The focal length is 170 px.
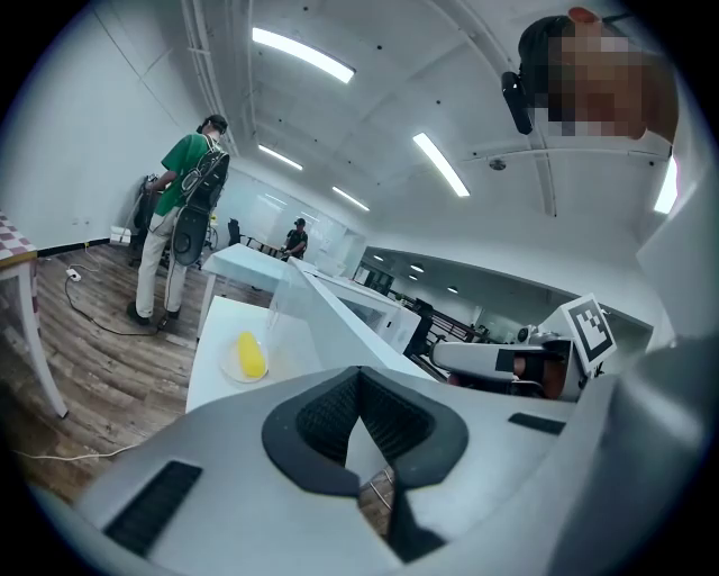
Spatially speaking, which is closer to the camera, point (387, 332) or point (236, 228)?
point (387, 332)

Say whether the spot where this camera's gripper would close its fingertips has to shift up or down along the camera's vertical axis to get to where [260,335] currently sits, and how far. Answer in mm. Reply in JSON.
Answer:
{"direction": "down", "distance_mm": 111}

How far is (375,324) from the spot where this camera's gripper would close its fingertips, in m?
0.47

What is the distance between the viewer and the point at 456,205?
340.7 cm

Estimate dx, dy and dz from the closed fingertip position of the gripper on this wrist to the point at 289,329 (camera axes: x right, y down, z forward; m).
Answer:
(-0.149, 0.039, 0.218)

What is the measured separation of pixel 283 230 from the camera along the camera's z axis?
4.81 m

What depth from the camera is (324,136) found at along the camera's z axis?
11.060 feet

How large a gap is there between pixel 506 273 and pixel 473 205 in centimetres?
166.4

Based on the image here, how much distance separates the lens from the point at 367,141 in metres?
3.06

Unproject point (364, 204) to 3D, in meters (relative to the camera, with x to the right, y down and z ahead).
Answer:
(0.196, -2.381, 4.762)

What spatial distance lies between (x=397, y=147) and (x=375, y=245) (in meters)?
3.09

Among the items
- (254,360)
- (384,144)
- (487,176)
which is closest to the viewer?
(254,360)

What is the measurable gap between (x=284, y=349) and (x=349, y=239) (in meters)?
5.69

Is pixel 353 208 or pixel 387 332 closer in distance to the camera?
pixel 387 332

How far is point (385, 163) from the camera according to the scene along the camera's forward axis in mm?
3613

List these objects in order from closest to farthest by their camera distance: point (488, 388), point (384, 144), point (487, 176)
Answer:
point (488, 388)
point (487, 176)
point (384, 144)

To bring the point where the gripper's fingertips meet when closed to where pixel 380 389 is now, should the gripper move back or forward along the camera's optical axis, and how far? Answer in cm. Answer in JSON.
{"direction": "back", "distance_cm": 2.9}

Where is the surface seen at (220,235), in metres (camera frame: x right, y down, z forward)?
(-3.863, -1.365, 3.914)

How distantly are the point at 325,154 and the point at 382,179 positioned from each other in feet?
5.82

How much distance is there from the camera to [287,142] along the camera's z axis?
148.09 inches

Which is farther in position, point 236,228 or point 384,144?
point 236,228

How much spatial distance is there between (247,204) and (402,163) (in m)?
4.29

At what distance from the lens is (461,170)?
254.6cm

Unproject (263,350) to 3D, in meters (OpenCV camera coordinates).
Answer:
(-0.266, 0.187, 0.424)

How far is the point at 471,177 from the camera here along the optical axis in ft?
8.39

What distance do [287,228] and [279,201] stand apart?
86.0 cm

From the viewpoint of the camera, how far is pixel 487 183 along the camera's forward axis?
2.46 meters
